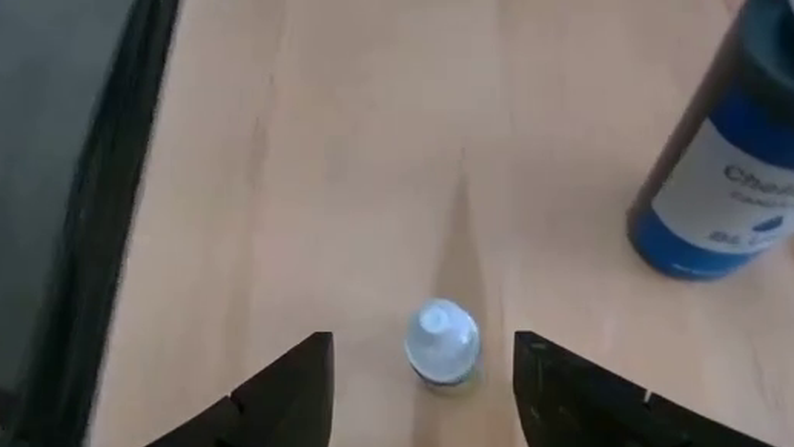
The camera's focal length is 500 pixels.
After swapping the blue bottle at (757, 134) with the tiny white-capped bottle at (441, 344), is the tiny white-capped bottle at (441, 344) on the left or right side of the blue bottle at (757, 134), as seen by the camera? right
The tiny white-capped bottle at (441, 344) is not as close as the blue bottle at (757, 134) to which side edge of the photo, right or left? right
